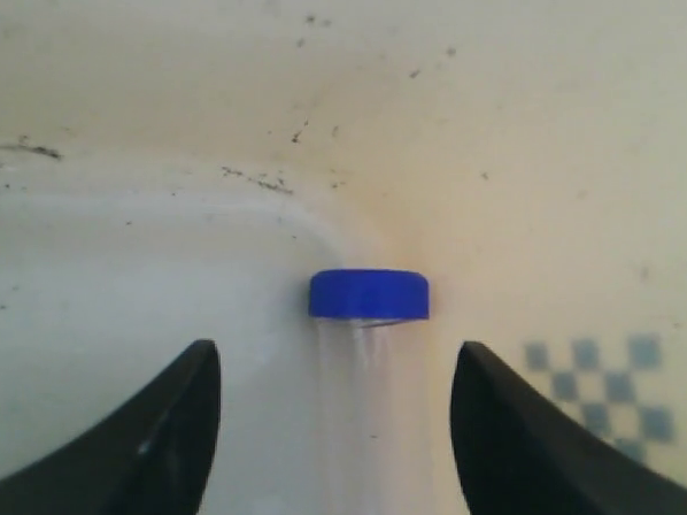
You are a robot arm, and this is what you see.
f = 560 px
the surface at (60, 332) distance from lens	14.0cm
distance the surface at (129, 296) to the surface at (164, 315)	1.0cm
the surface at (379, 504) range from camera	15.9cm
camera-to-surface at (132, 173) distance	15.3cm
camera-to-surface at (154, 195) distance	15.5cm
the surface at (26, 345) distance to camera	13.7cm
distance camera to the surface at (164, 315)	14.9cm
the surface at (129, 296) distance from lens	14.7cm
